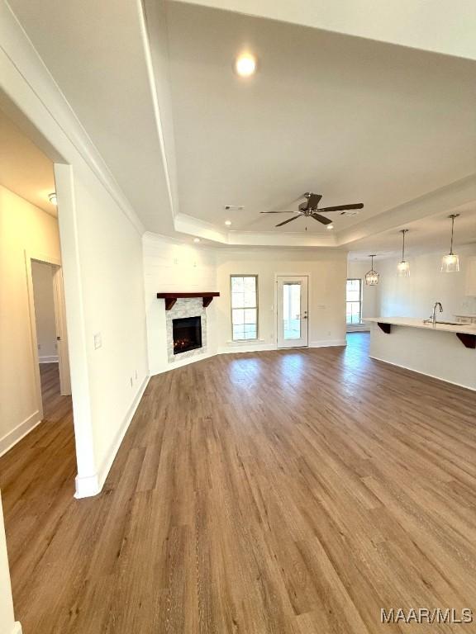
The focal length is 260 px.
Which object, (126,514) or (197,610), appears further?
(126,514)

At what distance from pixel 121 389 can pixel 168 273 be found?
298 cm

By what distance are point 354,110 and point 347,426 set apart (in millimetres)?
3039

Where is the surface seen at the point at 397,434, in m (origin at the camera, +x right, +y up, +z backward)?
(1.69, -1.24, -2.77)

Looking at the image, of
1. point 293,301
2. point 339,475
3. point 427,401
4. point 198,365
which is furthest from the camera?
point 293,301

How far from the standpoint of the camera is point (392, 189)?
3.79 metres

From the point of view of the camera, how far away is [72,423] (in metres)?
3.15

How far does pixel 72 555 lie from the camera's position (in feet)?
5.01

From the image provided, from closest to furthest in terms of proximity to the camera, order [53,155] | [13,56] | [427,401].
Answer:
[13,56] < [53,155] < [427,401]

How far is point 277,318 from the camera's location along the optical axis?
23.6 ft

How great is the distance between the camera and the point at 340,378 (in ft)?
15.4

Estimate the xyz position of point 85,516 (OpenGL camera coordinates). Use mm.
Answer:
(-1056, -1382, -1817)

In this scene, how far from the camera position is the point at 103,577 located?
55.3 inches

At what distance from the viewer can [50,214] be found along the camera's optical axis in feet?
11.8

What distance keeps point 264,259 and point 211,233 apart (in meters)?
1.95

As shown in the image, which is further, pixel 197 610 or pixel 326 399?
pixel 326 399

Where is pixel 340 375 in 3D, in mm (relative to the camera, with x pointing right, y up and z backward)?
(1913, -1083, -4879)

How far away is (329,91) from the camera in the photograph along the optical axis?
1.90 meters

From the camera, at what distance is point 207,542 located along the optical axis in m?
1.59

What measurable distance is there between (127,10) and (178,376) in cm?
461

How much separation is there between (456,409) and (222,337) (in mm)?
4768

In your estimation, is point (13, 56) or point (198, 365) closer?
point (13, 56)

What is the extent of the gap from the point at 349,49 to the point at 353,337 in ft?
28.2
